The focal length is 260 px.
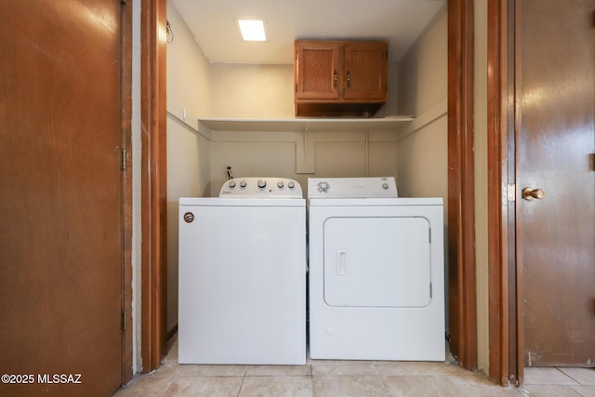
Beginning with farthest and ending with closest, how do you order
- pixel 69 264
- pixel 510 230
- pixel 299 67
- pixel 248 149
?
1. pixel 248 149
2. pixel 299 67
3. pixel 510 230
4. pixel 69 264

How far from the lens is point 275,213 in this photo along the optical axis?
140cm

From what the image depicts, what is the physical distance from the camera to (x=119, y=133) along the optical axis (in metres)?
1.24

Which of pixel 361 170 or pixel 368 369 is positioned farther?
pixel 361 170

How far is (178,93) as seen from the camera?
1709 millimetres

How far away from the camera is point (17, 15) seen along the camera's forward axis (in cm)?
80

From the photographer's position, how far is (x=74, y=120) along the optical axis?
3.28 feet

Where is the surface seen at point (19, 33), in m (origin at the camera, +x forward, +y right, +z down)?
(0.80, -0.87, -0.52)

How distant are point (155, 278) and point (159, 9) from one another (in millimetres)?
1420

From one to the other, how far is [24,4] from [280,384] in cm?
179

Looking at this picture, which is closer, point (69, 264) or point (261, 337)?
point (69, 264)

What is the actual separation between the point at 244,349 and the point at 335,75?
6.48 ft

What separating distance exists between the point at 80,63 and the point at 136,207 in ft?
2.15

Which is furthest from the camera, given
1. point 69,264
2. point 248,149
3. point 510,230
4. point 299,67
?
point 248,149

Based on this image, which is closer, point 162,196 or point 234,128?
point 162,196

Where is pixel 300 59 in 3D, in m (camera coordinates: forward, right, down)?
(2.02, 0.03, -1.09)

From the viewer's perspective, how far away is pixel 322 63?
79.7 inches

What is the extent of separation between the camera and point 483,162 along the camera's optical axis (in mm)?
1298

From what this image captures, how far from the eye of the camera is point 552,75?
132 centimetres

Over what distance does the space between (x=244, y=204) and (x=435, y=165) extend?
1300 millimetres

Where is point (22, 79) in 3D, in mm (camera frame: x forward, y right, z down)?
(813, -875, -379)

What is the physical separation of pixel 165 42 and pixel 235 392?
1.86 meters

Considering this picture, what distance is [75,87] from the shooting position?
1004 millimetres
